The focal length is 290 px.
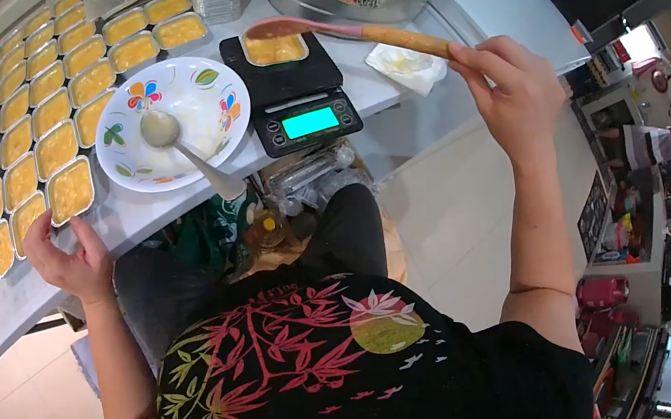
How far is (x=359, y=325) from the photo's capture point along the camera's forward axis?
0.726 feet

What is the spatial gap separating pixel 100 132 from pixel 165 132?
8.2 centimetres

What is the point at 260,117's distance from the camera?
329 mm

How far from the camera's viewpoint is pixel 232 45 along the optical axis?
0.328 metres

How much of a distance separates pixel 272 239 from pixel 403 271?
1.899 feet

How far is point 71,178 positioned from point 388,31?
0.380m

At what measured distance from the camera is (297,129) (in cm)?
33.3

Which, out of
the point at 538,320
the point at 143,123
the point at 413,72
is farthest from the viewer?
the point at 413,72

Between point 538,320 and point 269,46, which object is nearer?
point 538,320

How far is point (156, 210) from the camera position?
280 mm

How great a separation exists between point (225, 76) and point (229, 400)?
32.5 centimetres

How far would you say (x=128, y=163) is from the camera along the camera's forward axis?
25.1 centimetres

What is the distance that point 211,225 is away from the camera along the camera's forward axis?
0.788 meters

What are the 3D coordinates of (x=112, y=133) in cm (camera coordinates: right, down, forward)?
(-24.4, -9.6, 24.8)

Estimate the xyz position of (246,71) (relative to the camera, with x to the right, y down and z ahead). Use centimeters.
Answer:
(-10.7, -18.0, 33.0)

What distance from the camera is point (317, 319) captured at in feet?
0.762

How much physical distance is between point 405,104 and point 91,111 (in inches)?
24.74

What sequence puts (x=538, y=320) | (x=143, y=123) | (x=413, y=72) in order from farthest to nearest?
(x=413, y=72) → (x=143, y=123) → (x=538, y=320)

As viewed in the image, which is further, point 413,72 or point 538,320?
point 413,72

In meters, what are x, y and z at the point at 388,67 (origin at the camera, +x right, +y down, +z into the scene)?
(0.087, -0.222, 0.409)

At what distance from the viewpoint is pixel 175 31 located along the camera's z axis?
0.323 m

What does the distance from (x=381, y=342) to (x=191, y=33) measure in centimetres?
45.3
